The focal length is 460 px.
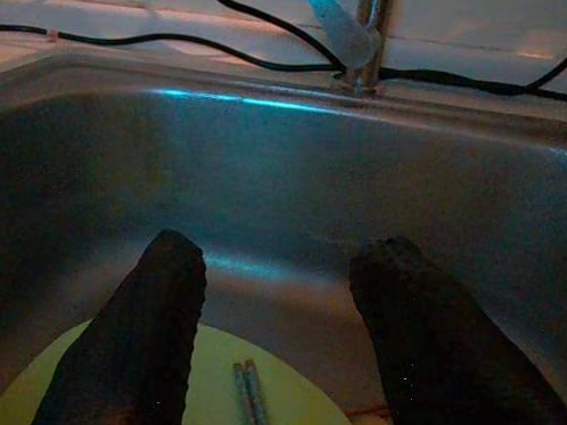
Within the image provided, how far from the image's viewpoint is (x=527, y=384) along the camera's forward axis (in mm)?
63

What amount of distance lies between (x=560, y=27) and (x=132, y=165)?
371 mm

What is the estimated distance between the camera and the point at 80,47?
419mm

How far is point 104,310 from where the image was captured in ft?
0.235

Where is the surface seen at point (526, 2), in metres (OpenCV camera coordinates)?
(0.198, -0.172, 0.384)

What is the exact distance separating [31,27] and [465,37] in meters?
0.402

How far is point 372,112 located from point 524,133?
0.354ft

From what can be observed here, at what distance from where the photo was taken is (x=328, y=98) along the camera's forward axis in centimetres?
35.4

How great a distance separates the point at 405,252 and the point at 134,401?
5.8cm

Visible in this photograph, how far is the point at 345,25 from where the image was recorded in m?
0.327

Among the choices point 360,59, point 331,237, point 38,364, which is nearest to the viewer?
point 38,364

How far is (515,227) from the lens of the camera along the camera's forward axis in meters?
0.343

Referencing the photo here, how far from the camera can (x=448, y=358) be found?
0.225 ft

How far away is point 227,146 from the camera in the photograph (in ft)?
1.189

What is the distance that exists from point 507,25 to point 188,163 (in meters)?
0.292

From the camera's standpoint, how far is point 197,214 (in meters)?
0.387

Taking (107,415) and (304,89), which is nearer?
(107,415)

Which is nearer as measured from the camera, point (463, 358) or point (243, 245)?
point (463, 358)

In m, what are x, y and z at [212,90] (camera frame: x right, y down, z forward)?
(-0.057, -0.096, 0.354)

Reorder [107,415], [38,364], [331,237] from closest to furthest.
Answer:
[107,415] < [38,364] < [331,237]

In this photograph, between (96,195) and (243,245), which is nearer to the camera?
(96,195)

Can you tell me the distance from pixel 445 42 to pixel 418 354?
39.3 centimetres

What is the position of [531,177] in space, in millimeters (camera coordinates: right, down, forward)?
(173, -25, 331)
